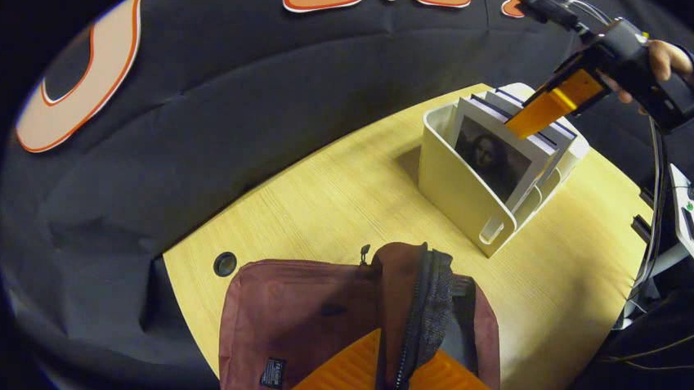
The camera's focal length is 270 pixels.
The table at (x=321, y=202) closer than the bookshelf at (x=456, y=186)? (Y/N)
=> N
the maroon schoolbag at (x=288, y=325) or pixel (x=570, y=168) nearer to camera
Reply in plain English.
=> From the camera's viewpoint, the closer of the maroon schoolbag at (x=288, y=325) and pixel (x=570, y=168) is the maroon schoolbag at (x=288, y=325).
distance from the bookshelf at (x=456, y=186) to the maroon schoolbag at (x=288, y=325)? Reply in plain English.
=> distance from the bookshelf at (x=456, y=186) to the maroon schoolbag at (x=288, y=325) is roughly 345mm
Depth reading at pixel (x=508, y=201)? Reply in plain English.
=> Pixel (x=508, y=201) has a depth from the camera of 342mm.
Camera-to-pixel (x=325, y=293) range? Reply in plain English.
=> Relative to the camera, pixel (x=325, y=293) sits at a depth of 334mm.
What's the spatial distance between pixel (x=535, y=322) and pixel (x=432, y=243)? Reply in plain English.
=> The distance separating pixel (x=535, y=322) and pixel (x=432, y=243) is roughly 254mm.
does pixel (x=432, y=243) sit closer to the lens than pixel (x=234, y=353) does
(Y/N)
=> N
